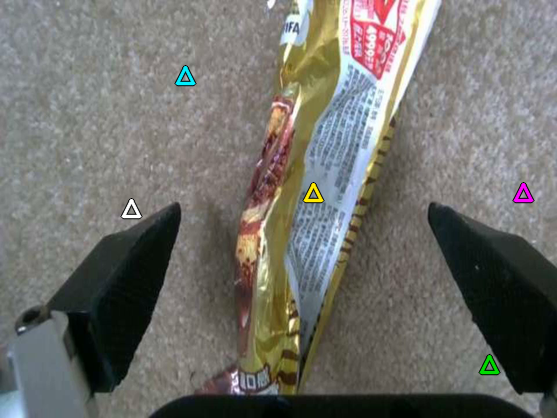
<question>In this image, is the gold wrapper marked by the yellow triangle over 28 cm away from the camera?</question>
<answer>nope</answer>
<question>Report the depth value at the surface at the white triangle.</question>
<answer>about 14.5 cm</answer>
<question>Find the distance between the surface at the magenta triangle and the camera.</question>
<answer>about 14.3 cm</answer>
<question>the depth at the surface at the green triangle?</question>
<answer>about 14.3 cm</answer>
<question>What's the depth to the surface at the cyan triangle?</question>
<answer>about 14.6 cm</answer>
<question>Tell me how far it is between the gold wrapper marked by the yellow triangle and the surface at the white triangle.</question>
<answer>about 9.4 cm</answer>
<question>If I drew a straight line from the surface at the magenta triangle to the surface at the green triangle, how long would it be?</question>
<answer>about 6.8 cm</answer>
